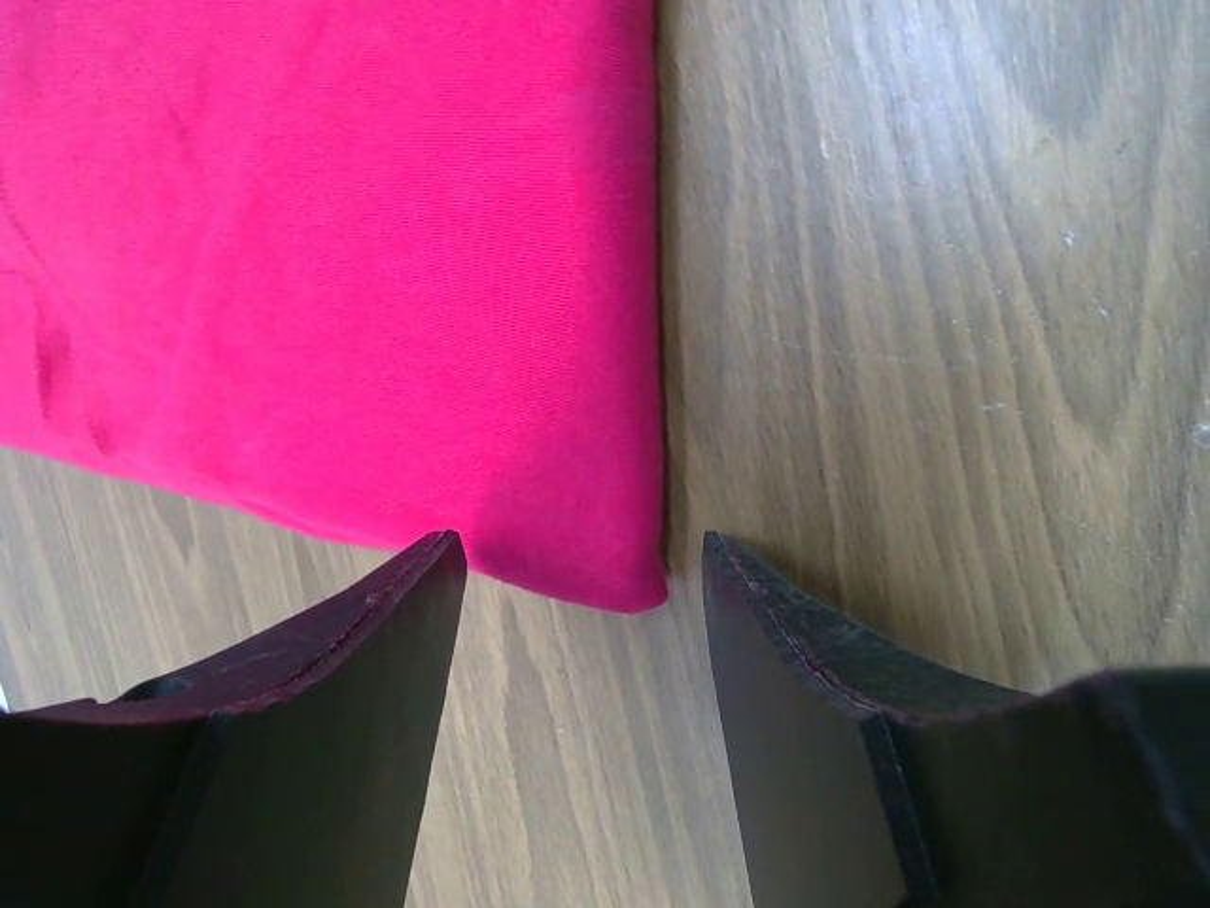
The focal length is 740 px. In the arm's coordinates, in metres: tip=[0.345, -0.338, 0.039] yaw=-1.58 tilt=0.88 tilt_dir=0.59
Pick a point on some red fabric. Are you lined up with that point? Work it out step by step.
Red fabric: at (329, 244)
Spot straight below the gripper: (589, 541)
Offset right in the picture ~ -0.070 m
Offset up in the picture ~ 0.062 m
Picture right, in the arm's axes = (cos(yaw), sin(yaw)) = (cos(-1.58), sin(-1.58)) = (-0.009, -1.000)
Picture up, in the arm's axes = (-sin(yaw), cos(yaw)) = (1.000, -0.009)
Move = offset right * picture right + offset up * picture up = -0.070 * (-0.009, -1.000) + 0.062 * (1.000, -0.009) = (0.063, 0.069) m
New position = tip + move = (0.345, -0.338) + (0.063, 0.069) = (0.408, -0.269) m
Length of the move = sqrt(0.063**2 + 0.069**2) = 0.093 m
Lined up (within 0.02 m)? 0.093 >= 0.02, so no
